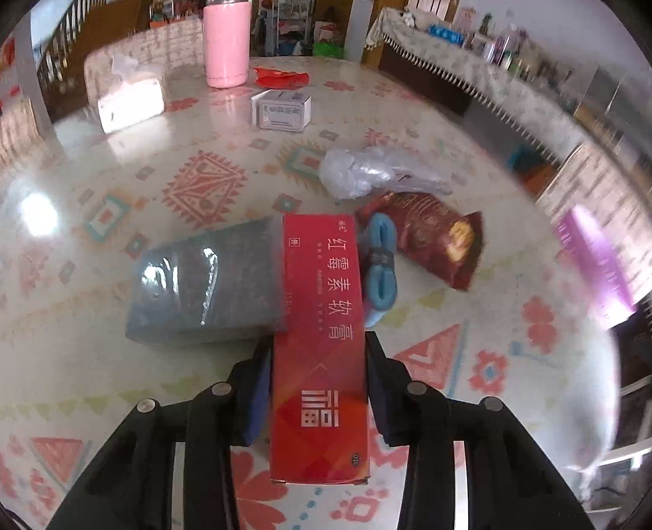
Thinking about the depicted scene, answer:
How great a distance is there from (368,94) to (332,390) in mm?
416

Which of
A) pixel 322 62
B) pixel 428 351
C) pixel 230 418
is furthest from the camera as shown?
pixel 322 62

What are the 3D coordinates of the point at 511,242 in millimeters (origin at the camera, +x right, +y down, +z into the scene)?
(183, -24, 208)

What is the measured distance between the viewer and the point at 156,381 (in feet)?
0.352

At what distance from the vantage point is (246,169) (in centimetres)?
20.3

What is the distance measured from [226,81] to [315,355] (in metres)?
0.394

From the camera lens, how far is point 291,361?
0.103 meters

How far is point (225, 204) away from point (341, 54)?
3125 mm

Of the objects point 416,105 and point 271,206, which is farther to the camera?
point 416,105

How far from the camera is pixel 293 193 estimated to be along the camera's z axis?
193 mm

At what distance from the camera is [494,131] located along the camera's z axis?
1.242 m

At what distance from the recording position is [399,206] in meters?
0.164

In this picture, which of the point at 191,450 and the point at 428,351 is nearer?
the point at 191,450

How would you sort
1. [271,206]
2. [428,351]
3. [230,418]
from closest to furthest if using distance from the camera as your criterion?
1. [230,418]
2. [428,351]
3. [271,206]

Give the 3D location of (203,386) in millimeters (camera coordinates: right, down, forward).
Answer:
(-62, 62, 112)

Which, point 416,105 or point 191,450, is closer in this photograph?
point 191,450

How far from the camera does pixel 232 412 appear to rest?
0.069 m

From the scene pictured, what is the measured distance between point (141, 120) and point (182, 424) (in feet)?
1.209

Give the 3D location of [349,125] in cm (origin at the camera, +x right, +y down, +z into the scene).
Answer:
(2.8, -16.2, 27.1)

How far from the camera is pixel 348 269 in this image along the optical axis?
0.416 feet

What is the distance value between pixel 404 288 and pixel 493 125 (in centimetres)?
172.8

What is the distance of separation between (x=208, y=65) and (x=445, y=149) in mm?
358

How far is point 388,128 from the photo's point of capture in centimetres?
28.3
